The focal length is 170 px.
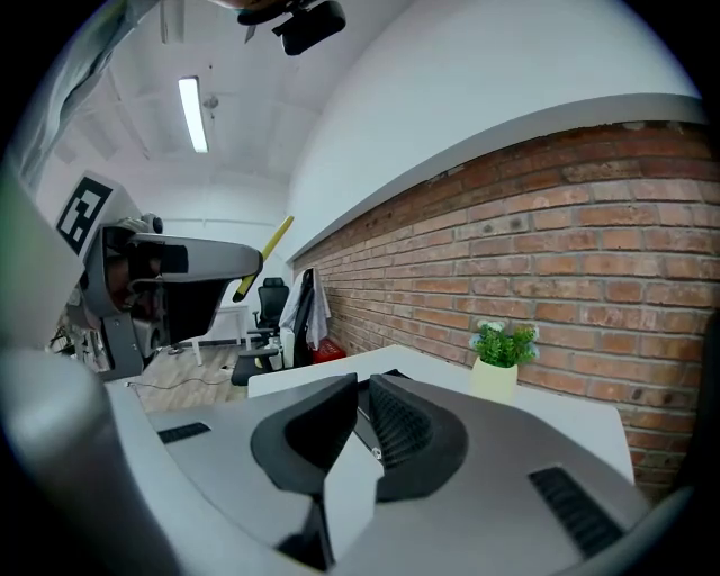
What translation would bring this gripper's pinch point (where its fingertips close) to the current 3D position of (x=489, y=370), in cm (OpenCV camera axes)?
(33.7, 15.9, 24.3)

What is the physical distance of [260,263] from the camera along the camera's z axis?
0.458ft

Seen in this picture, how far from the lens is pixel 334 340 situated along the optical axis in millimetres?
1445

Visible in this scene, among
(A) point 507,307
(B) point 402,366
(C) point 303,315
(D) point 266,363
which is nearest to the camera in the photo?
(A) point 507,307

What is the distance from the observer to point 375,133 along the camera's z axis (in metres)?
0.68

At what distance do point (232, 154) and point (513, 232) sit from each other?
393.4cm

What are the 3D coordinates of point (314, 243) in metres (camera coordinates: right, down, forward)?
(-0.489, -0.469, 1.724)

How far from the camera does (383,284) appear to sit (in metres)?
0.89

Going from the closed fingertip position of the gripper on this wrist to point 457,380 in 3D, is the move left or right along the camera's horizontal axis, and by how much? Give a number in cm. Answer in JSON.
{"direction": "right", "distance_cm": 29.6}

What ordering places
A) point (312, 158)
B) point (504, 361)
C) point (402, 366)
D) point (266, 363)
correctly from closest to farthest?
point (504, 361) → point (402, 366) → point (266, 363) → point (312, 158)

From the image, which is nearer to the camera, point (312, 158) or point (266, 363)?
point (266, 363)

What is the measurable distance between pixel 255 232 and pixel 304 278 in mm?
2537

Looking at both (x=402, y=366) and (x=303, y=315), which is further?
(x=303, y=315)

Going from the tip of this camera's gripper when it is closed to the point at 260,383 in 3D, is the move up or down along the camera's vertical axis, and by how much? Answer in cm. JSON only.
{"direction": "down", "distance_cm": 22.3}

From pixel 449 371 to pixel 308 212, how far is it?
1.77 metres

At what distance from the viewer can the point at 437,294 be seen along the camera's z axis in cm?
61.0

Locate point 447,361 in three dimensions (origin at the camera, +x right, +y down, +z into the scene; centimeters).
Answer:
(31.8, 27.2, 56.1)

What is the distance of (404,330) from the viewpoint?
750mm

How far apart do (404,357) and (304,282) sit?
2.994 feet

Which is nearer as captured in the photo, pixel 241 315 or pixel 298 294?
pixel 298 294

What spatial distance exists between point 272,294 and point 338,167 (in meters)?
2.51

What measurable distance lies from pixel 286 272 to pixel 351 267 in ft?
8.14

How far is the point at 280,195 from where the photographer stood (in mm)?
3152

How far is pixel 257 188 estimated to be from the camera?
2.88 meters

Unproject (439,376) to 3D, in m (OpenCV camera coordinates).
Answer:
(0.247, 0.279, 0.475)

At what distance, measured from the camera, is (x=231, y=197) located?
2620mm

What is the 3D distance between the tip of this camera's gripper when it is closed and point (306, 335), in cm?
131.5
